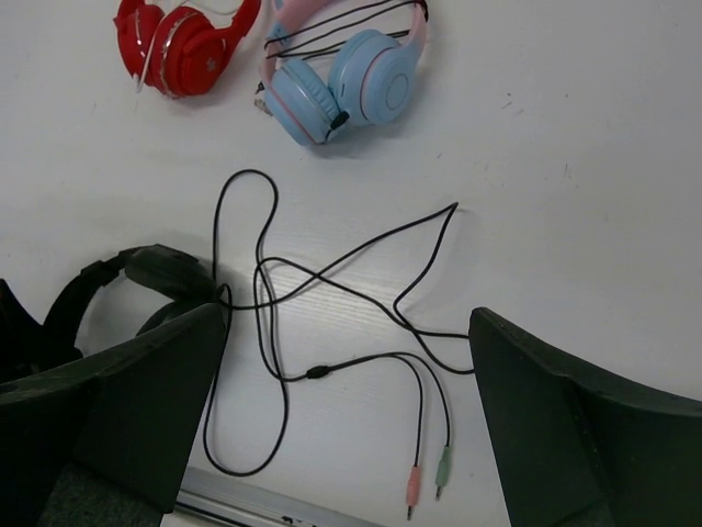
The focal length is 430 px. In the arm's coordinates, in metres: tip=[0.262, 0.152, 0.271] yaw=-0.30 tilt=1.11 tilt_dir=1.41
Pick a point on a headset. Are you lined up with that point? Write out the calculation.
Headset: pixel (369, 90)
Going straight down, the gripper lands at: (430, 341)
Offset right in the picture ≈ -0.040 m
Offset up in the picture ≈ 0.214 m
Picture right, in the arm's axes = (cos(yaw), sin(yaw)) = (cos(-0.30), sin(-0.30)) = (0.955, -0.296)
Picture up, in the arm's axes = (-sin(yaw), cos(yaw)) = (0.296, 0.955)
Move = offset right × picture right + offset up × picture up = -0.040 × (0.955, -0.296) + 0.214 × (0.296, 0.955) = (0.025, 0.216) m
Goal = tip + move = (0.262, 0.152) + (0.025, 0.216) = (0.287, 0.368) m
Distance to move = √(0.025² + 0.216²) = 0.217 m
Lined up (within 0.02 m)? 0.217 ≥ 0.02, so no
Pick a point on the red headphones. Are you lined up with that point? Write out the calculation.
Red headphones: pixel (189, 54)
Going straight down, the gripper lands at: (430, 341)
Offset right in the picture ≈ -0.228 m
Offset up in the picture ≈ 0.285 m
Picture right, in the arm's axes = (cos(yaw), sin(yaw)) = (cos(-0.30), sin(-0.30)) = (0.955, -0.296)
Picture up, in the arm's axes = (-sin(yaw), cos(yaw)) = (0.296, 0.955)
Move = offset right × picture right + offset up × picture up = -0.228 × (0.955, -0.296) + 0.285 × (0.296, 0.955) = (-0.133, 0.340) m
Goal = tip + move = (0.262, 0.152) + (-0.133, 0.340) = (0.129, 0.492) m
Distance to move = √((-0.133)² + 0.340²) = 0.365 m
Lined up (within 0.02 m)? 0.365 ≥ 0.02, so no
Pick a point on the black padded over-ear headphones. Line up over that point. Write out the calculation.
Black padded over-ear headphones: pixel (33, 348)
Going straight down, the gripper lands at: (430, 341)
Offset right in the picture ≈ -0.360 m
Offset up in the picture ≈ -0.010 m
Picture right, in the arm's axes = (cos(yaw), sin(yaw)) = (cos(-0.30), sin(-0.30)) = (0.955, -0.296)
Picture up, in the arm's axes = (-sin(yaw), cos(yaw)) = (0.296, 0.955)
Move = offset right × picture right + offset up × picture up = -0.360 × (0.955, -0.296) + (-0.010) × (0.296, 0.955) = (-0.347, 0.097) m
Goal = tip + move = (0.262, 0.152) + (-0.347, 0.097) = (-0.085, 0.249) m
Distance to move = √((-0.347)² + 0.097²) = 0.360 m
Already lined up (within 0.02 m)? 0.360 ≥ 0.02, so no
